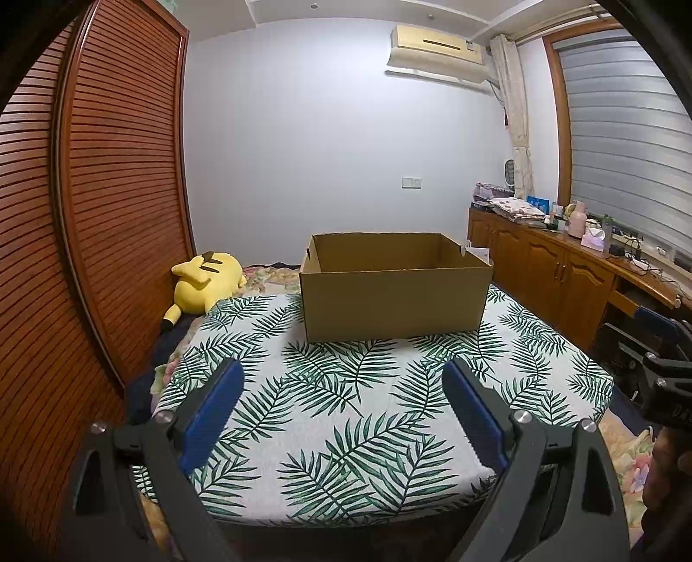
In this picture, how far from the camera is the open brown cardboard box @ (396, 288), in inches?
That's 15.1in.
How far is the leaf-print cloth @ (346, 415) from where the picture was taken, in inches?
Looks like 11.2in.
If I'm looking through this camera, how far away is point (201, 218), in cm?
That's 197.8cm.
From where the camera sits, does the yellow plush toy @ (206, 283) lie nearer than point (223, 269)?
yes
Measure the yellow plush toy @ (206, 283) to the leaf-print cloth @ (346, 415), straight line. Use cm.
Best guess: 85.6cm.
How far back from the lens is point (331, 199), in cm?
I'd say 205.3cm.
